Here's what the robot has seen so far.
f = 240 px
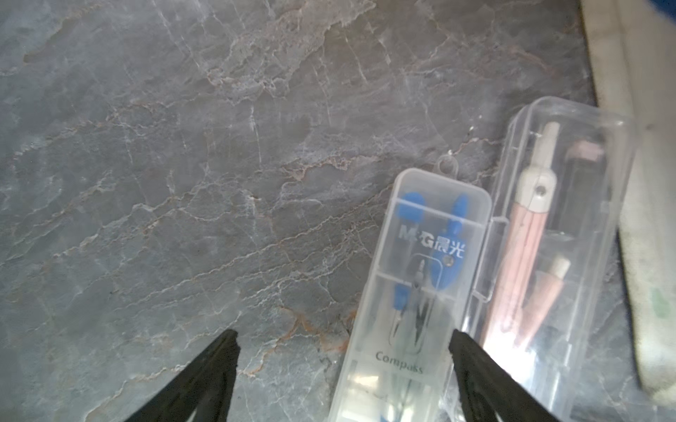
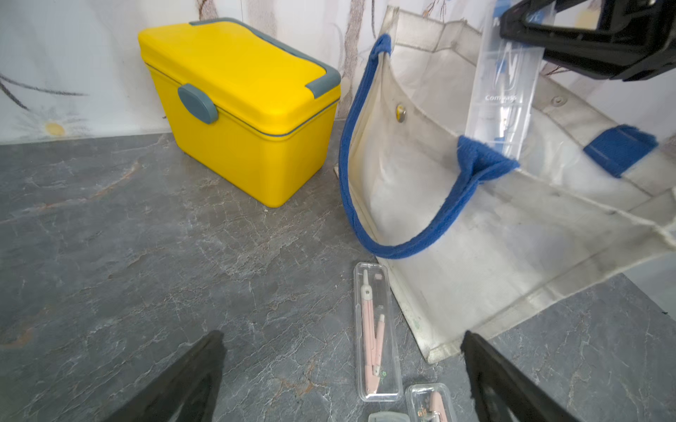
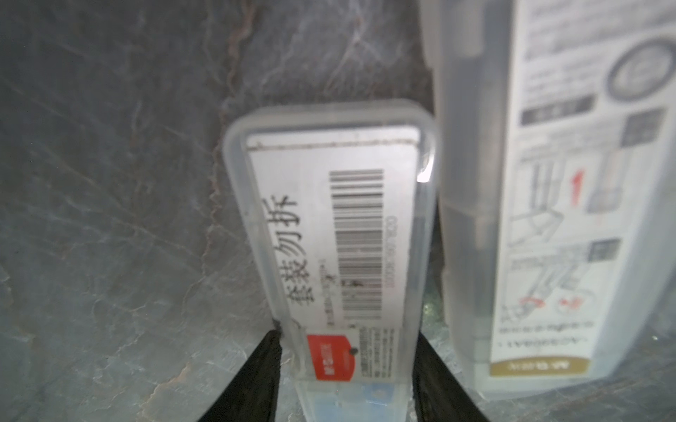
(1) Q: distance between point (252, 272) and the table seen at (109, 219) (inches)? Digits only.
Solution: 1.8
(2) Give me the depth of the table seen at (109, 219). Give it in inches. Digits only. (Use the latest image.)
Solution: 2.9
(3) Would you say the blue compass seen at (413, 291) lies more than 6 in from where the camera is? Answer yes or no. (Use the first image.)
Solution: no
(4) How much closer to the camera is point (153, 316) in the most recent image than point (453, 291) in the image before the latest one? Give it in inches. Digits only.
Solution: 4.8
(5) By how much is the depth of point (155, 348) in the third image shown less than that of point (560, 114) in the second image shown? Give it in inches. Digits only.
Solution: 5.6
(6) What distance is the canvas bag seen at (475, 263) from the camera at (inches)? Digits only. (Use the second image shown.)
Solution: 7.5
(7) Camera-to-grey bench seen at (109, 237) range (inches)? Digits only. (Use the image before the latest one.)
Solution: 10.7
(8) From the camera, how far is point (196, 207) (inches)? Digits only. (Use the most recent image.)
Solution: 2.7
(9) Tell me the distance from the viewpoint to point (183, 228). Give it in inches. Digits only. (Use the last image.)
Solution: 2.9
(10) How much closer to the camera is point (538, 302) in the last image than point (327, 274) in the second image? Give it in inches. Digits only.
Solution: 9.9
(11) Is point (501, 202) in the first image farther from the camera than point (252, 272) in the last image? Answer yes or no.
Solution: yes
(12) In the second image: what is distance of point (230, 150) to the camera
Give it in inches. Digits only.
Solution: 11.9
